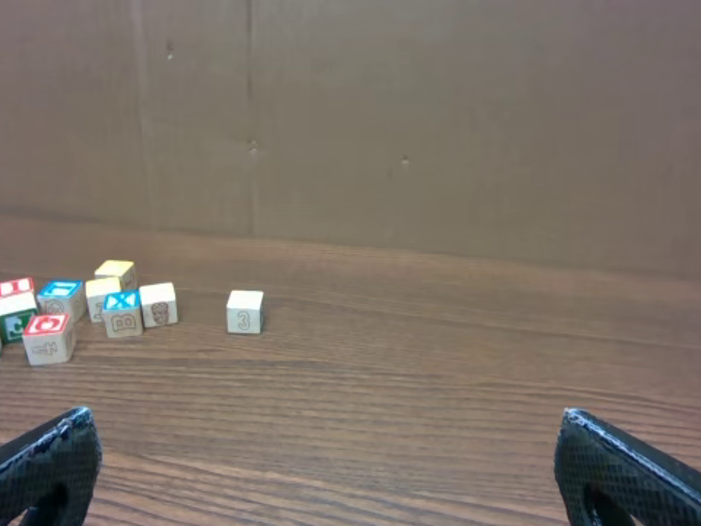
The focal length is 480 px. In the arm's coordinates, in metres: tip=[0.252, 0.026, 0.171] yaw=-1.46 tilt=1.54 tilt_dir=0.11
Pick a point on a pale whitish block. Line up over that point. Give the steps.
Pale whitish block: at (158, 294)
Going straight down, the gripper lands: below the image
Offset right in the image ≈ -0.150 m
Offset up in the image ≈ 0.312 m
Image right, in the arm's axes = (cos(yaw), sin(yaw)) = (cos(-1.46), sin(-1.46)) = (0.111, -0.994)
Image up, in the arm's axes = (-sin(yaw), cos(yaw)) = (0.994, 0.111)
Move = offset right · image right + offset up · image up = -0.150 · (0.111, -0.994) + 0.312 · (0.994, 0.111) = (0.293, 0.184) m
Target = tip + move = (0.252, 0.026) + (0.293, 0.184) = (0.545, 0.210) m
Length of the move = √(0.293² + 0.184²) = 0.346 m
Already lined up (within 0.02 m)? 0.346 ≥ 0.02, so no
